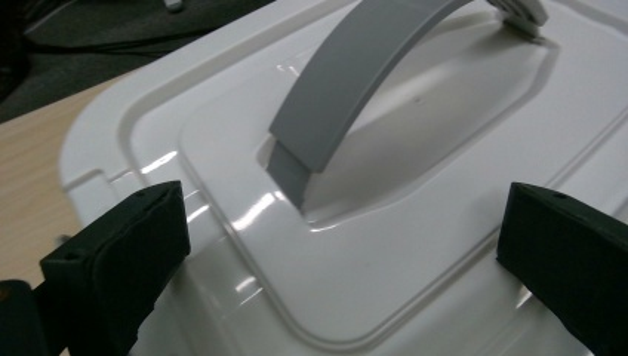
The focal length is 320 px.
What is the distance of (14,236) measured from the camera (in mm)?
247

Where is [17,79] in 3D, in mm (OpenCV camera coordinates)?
(-1160, -386, 1247)

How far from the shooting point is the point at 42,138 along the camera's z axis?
0.294 metres

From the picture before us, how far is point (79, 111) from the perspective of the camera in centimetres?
30.9

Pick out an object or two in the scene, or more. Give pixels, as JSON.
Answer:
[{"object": "grey arched handle", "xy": [356, 73]}]

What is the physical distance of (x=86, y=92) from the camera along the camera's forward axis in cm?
32.1

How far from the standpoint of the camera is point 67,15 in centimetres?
147.0

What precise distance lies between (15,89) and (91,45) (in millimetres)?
327

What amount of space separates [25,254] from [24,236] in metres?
0.016

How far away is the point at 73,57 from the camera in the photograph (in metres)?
1.322

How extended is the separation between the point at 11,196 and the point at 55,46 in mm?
1503

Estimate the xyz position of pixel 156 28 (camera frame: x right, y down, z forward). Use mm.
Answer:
(-687, -650, 1390)

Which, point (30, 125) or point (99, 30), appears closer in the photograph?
point (30, 125)

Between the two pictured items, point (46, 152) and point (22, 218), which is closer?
point (22, 218)

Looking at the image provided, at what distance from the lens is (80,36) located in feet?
4.565

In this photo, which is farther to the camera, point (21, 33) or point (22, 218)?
point (21, 33)

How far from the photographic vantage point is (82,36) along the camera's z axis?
1.391m

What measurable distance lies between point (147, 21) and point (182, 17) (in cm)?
15.9
